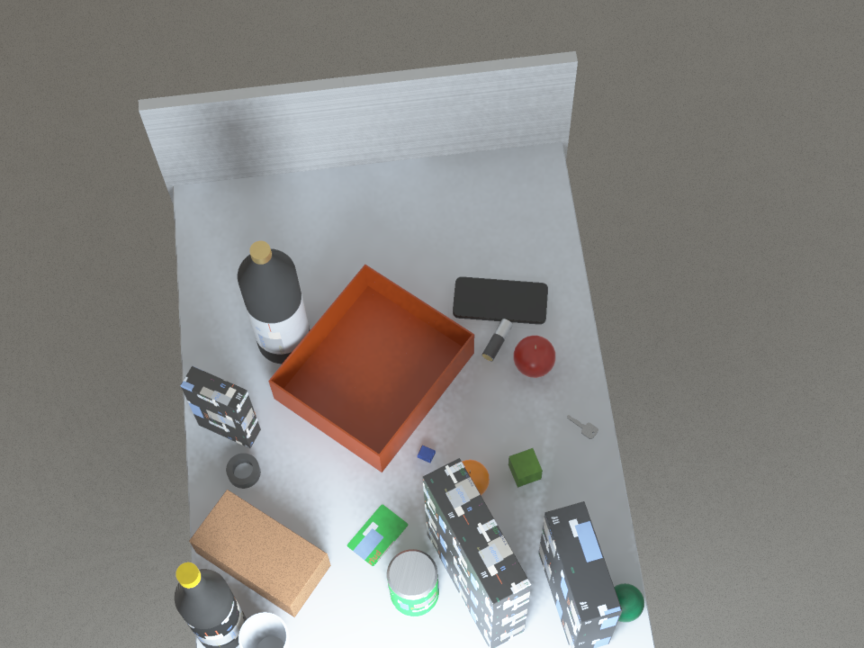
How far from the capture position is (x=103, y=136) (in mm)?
3431

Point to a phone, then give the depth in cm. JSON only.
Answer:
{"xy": [500, 300], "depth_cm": 240.1}

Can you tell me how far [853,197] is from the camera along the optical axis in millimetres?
3319

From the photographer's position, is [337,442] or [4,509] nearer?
[337,442]

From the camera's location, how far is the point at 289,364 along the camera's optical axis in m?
2.31

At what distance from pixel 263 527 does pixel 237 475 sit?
0.14 metres

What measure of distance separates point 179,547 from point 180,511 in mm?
77

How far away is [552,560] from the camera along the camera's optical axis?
2.10 m

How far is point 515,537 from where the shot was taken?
2.24 meters

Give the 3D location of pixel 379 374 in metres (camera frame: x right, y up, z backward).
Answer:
(-0.085, -0.082, -2.356)

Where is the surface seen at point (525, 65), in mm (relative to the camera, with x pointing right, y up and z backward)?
(147, 409, -2322)

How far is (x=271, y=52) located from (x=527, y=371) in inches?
59.43

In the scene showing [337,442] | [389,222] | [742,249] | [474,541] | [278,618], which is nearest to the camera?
[474,541]

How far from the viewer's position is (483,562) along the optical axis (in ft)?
6.38

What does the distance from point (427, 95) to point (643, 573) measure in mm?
1146

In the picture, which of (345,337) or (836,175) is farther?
(836,175)

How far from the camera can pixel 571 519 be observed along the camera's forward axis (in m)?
2.04

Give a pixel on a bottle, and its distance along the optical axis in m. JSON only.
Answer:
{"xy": [208, 607], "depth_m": 1.990}

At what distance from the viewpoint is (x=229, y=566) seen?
2.16m
